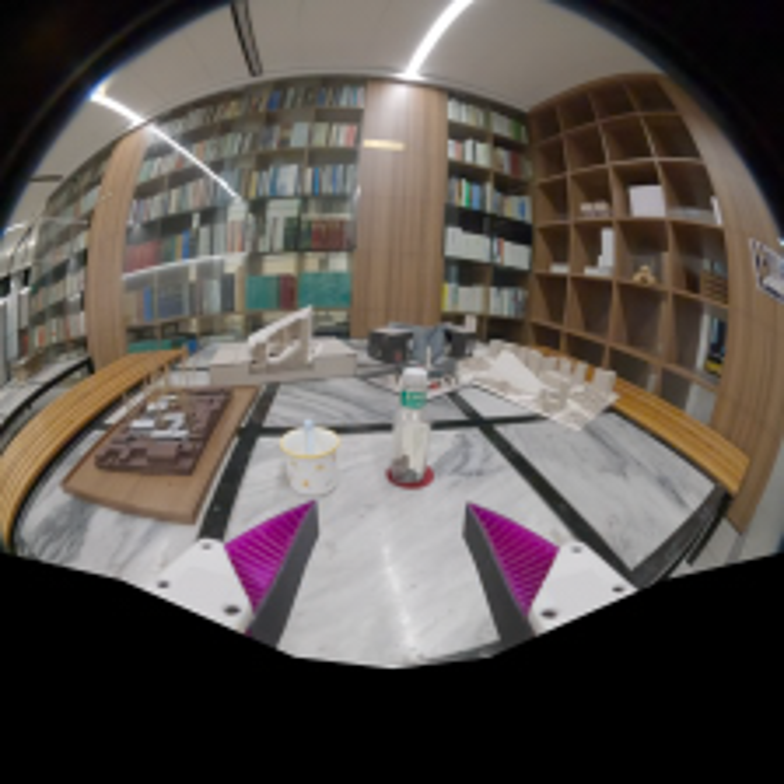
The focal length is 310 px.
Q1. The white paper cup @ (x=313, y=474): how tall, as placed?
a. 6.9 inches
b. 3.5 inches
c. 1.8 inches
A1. b. 3.5 inches

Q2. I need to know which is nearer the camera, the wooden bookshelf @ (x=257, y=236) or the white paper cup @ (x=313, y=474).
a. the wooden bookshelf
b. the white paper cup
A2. b. the white paper cup

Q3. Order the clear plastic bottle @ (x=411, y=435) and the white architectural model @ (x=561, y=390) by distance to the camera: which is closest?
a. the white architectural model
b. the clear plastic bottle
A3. b. the clear plastic bottle

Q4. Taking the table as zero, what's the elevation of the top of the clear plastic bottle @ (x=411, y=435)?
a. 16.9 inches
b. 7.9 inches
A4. b. 7.9 inches

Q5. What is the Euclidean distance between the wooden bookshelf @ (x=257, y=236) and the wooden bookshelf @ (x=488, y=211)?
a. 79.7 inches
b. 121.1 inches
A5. a. 79.7 inches

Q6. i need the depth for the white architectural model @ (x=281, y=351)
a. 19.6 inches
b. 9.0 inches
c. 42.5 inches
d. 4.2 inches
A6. c. 42.5 inches

